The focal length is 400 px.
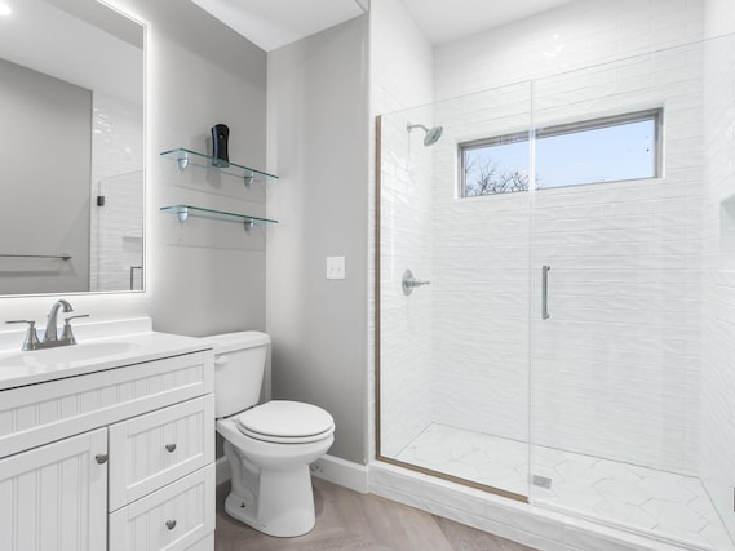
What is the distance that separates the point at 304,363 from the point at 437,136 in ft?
4.87

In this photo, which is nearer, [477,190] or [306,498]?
[306,498]

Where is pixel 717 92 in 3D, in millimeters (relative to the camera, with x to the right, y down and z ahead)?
(1398, -733, 1604)

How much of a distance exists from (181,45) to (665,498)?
2977 millimetres

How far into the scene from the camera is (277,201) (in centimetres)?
231

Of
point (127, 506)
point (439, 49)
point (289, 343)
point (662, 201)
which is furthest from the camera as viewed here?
point (439, 49)

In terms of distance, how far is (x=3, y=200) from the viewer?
136 cm

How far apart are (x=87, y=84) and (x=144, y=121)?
0.75 ft

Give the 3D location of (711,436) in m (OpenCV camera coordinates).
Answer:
(1.49, 0.70, 1.74)

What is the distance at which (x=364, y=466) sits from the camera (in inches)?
79.1

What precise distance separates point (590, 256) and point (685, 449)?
99 cm

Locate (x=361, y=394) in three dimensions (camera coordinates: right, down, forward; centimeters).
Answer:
(-3, 60, 204)

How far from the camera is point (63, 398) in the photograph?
104cm

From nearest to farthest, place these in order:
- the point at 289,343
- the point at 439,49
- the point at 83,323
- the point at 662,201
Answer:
the point at 83,323 < the point at 662,201 < the point at 289,343 < the point at 439,49

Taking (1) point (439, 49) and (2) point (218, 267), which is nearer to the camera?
(2) point (218, 267)

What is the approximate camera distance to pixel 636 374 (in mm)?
1941

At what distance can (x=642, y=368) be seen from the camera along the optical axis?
1925 mm

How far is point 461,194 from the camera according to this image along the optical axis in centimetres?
239

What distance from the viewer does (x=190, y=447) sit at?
1.37 meters

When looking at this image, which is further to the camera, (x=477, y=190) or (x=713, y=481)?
(x=477, y=190)

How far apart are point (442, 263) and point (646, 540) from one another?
59.4 inches

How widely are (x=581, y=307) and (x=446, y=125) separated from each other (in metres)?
1.22

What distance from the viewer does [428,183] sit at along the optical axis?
7.84ft
